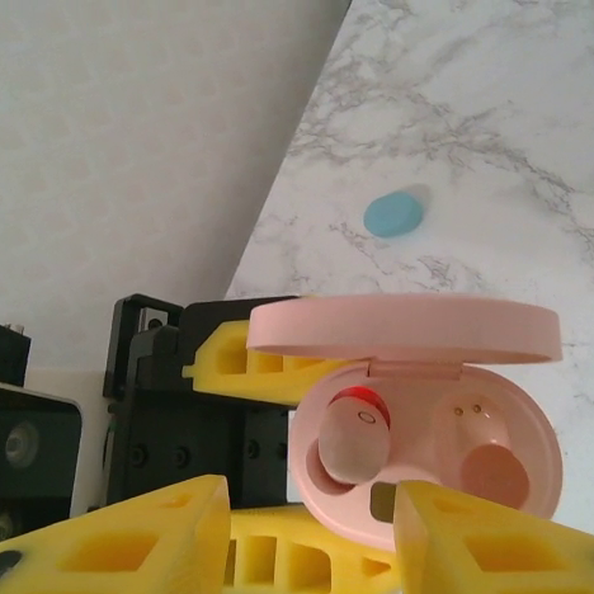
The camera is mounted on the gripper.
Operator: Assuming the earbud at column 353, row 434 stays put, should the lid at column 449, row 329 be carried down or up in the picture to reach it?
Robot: down
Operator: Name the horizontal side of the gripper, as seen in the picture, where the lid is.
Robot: right
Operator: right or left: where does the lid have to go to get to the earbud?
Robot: left
